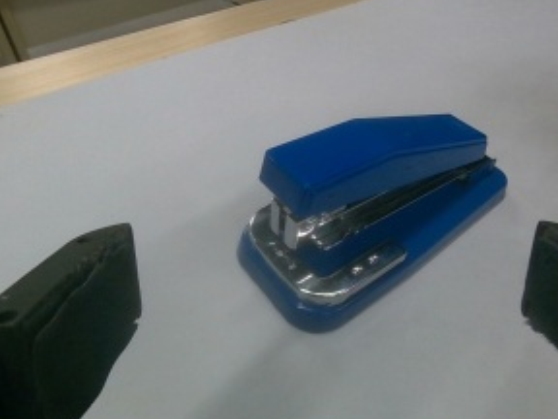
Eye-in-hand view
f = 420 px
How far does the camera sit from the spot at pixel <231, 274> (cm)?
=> 17.4
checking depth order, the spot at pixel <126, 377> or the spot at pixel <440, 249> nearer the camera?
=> spot at pixel <126, 377>
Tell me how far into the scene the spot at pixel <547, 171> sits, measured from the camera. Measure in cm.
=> 22.6
